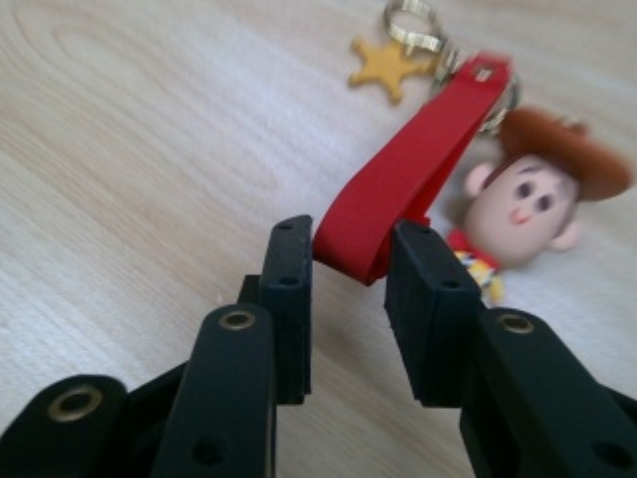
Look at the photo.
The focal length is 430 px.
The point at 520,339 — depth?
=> 68 mm or so.
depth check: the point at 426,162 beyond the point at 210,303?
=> no
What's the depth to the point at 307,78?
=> Roughly 157 mm from the viewpoint.
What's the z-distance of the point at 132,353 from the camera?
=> Close to 125 mm.
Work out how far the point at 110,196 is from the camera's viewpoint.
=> Roughly 139 mm from the viewpoint.
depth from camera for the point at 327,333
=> 129 mm from the camera.
